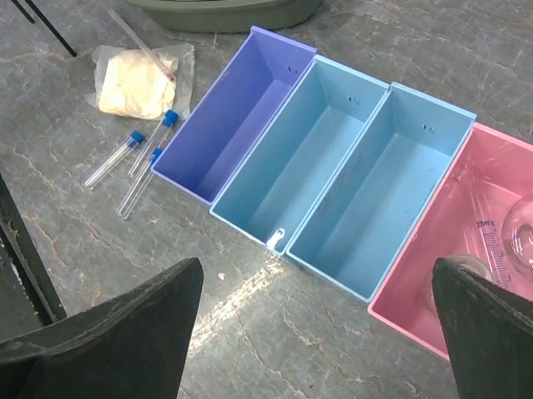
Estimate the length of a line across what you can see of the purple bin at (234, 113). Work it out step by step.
True size ≈ 17.4 cm
Edges: (180, 188), (287, 38)
Size in pixels = √((287 − 180)² + (188 − 38)²) = 184 px
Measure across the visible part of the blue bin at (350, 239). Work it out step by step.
True size ≈ 17.7 cm
Edges: (326, 277), (433, 98)
Size in pixels = √((433 − 326)² + (277 − 98)²) = 209 px
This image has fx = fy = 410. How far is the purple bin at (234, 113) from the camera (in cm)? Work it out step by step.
Distance from the camera = focal length × true size ÷ size in pixels = 410 × 17.4 ÷ 184 = 38.8 cm
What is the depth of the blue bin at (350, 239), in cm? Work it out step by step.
Distance from the camera = focal length × true size ÷ size in pixels = 410 × 17.7 ÷ 209 = 34.7 cm
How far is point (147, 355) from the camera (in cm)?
10.4
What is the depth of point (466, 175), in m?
0.37
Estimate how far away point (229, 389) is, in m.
0.36
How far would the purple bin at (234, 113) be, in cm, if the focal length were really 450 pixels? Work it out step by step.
Distance from the camera = focal length × true size ÷ size in pixels = 450 × 17.4 ÷ 184 = 42.6 cm
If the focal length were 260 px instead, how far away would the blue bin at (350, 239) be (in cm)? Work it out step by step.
Distance from the camera = focal length × true size ÷ size in pixels = 260 × 17.7 ÷ 209 = 22.0 cm
